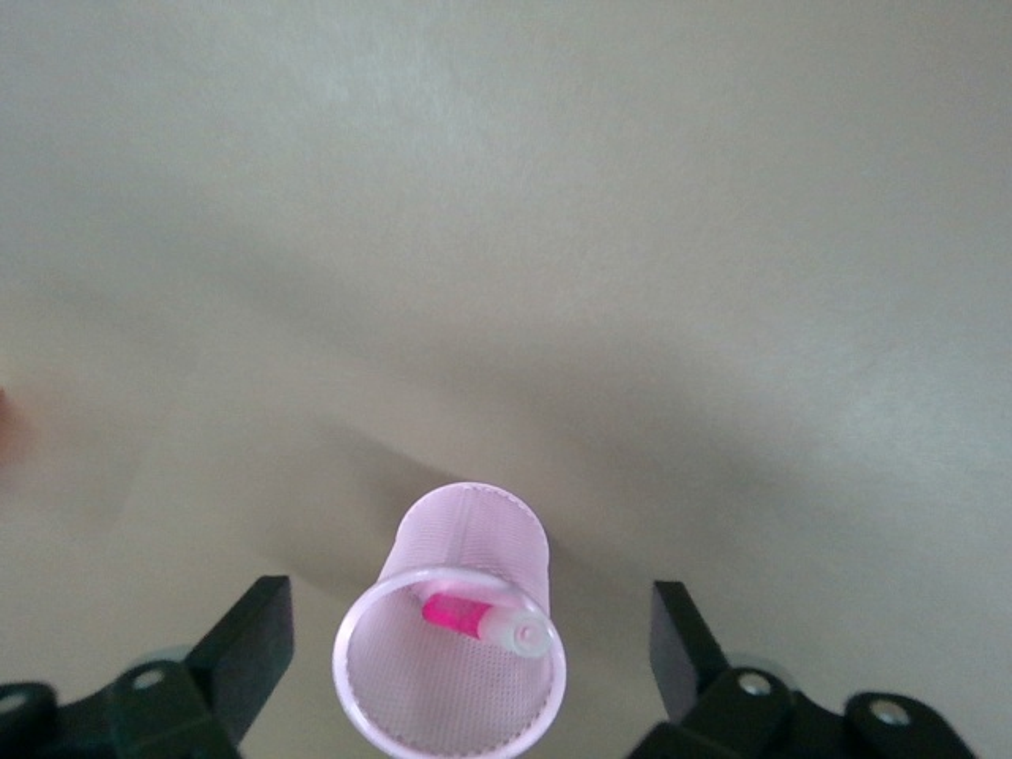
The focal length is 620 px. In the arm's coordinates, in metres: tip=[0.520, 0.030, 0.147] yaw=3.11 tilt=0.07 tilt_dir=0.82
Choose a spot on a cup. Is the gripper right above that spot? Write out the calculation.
Cup: at (475, 530)
Spot straight below the gripper: (504, 467)
Offset right in the picture ≈ -0.011 m
Offset up in the picture ≈ -0.014 m
Picture right, in the arm's axes = (cos(yaw), sin(yaw)) = (cos(3.11), sin(3.11)) = (-1.000, 0.032)
Picture up, in the arm's axes = (-sin(yaw), cos(yaw)) = (-0.032, -1.000)
Move = offset right · picture right + offset up · picture up = -0.011 · (-1.000, 0.032) + (-0.014) · (-0.032, -1.000) = (0.011, 0.014) m
Target = tip + move = (0.520, 0.030) + (0.011, 0.014) = (0.531, 0.044) m
Length of the move = √(0.011² + 0.014²) = 0.018 m
Lined up (within 0.02 m)? 0.018 < 0.02, so yes
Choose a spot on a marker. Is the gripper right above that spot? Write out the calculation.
Marker: at (462, 611)
Spot straight below the gripper: (504, 467)
Offset right in the picture ≈ -0.020 m
Offset up in the picture ≈ -0.064 m
Picture right, in the arm's axes = (cos(yaw), sin(yaw)) = (cos(3.11), sin(3.11)) = (-1.000, 0.032)
Picture up, in the arm's axes = (-sin(yaw), cos(yaw)) = (-0.032, -1.000)
Move = offset right · picture right + offset up · picture up = -0.020 · (-1.000, 0.032) + (-0.064) · (-0.032, -1.000) = (0.022, 0.063) m
Target = tip + move = (0.520, 0.030) + (0.022, 0.063) = (0.542, 0.093) m
Length of the move = √(0.022² + 0.063²) = 0.067 m
Lined up (within 0.02 m)? 0.067 ≥ 0.02, so no
